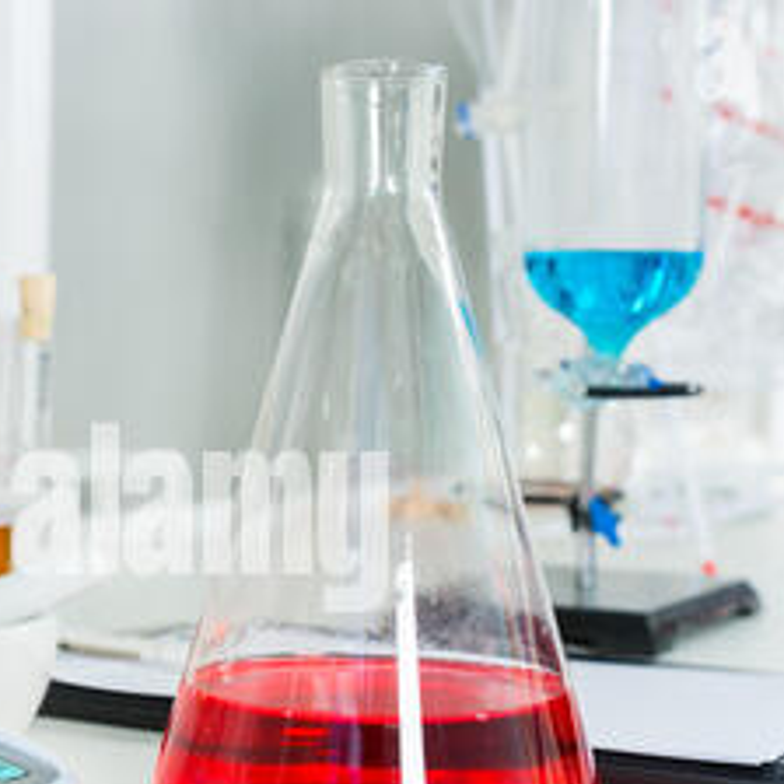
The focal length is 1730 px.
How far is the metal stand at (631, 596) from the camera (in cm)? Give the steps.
Edges: (651, 379), (651, 661)
Physical size ~ 17.2 cm
Size in the image = 661 - 379 = 282 px
Depth = focal length * physical size / size in the image = 1730 * 17.2 / 282 = 105.5 cm
